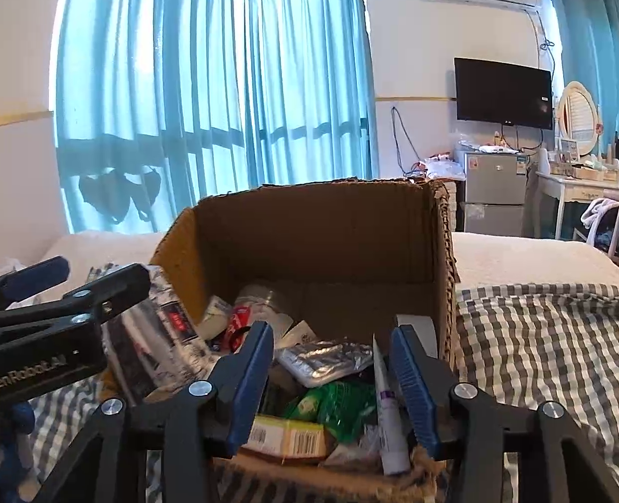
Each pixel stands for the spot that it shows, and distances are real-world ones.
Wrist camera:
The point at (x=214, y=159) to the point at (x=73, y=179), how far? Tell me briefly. Looks like 1.04 m.
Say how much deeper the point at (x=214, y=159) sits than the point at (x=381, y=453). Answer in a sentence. The point at (x=214, y=159) sits 1.65 m further back.
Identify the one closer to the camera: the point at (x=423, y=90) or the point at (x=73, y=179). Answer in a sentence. The point at (x=73, y=179) is nearer.
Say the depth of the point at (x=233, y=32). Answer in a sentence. The camera is 1.80 m from the point at (x=233, y=32).
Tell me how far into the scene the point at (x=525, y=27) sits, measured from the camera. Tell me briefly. Maybe 1.33 m.
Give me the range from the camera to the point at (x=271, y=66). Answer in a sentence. Its depth is about 2.03 m.
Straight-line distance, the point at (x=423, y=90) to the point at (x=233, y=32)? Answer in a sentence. I'd say 1.41 m.
